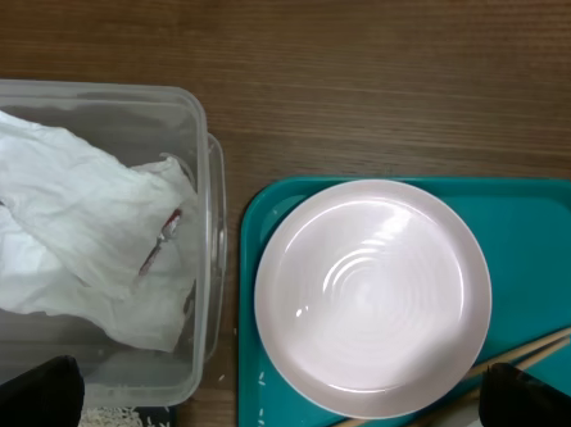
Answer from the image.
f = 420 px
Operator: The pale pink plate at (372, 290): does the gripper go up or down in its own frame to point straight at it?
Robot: down
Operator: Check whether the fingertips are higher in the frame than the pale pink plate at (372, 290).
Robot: no
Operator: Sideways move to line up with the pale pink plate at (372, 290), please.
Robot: 7.3cm to the right
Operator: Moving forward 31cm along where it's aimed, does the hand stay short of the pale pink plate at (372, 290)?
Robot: no
